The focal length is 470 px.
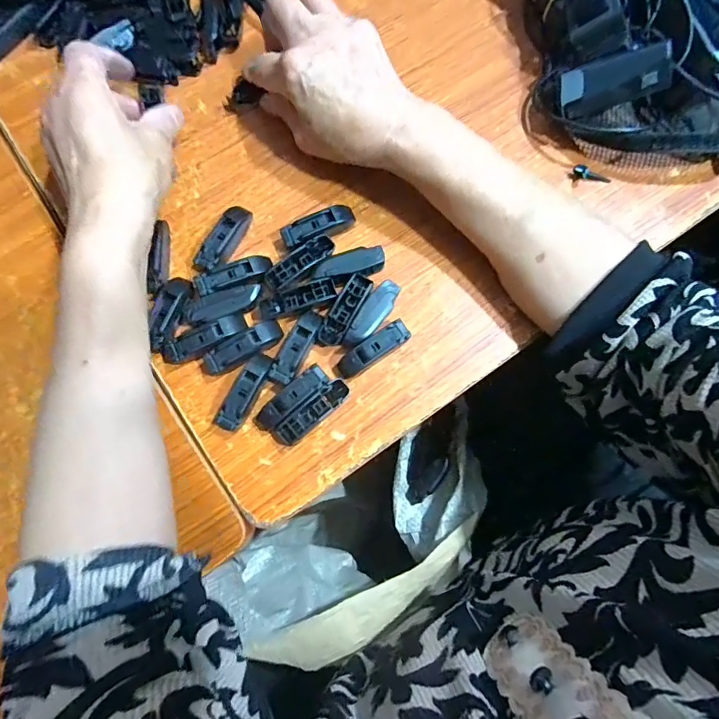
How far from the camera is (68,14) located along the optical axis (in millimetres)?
370

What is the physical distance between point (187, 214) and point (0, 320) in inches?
5.95

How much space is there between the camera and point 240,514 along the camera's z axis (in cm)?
32.1

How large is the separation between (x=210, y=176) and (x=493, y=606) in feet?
1.19

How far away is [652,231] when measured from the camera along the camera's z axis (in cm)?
35.7

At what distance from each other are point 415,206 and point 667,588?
0.29m

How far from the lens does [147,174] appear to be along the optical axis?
0.29 metres

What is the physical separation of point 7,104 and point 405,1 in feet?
1.11

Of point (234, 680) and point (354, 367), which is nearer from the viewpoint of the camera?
point (234, 680)

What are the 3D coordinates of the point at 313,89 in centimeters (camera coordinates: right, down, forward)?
(-3.0, -17.7, 30.3)

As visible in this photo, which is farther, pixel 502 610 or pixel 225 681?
pixel 502 610

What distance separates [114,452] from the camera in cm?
25.2

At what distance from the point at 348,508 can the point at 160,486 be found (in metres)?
0.45

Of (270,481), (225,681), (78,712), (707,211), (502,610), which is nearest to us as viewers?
(78,712)

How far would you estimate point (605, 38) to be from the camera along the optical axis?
325 millimetres

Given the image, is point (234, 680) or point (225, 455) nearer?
point (234, 680)

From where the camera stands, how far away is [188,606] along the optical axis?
0.25 meters

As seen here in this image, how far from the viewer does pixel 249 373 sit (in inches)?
12.63

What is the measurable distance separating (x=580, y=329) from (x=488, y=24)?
28.3 cm

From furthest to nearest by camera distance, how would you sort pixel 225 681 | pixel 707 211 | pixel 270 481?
1. pixel 707 211
2. pixel 270 481
3. pixel 225 681

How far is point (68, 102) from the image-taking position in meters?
0.29

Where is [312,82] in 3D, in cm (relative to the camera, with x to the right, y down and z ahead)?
(-3.0, -18.1, 30.2)

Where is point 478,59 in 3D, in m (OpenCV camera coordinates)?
(0.100, -0.252, 0.383)
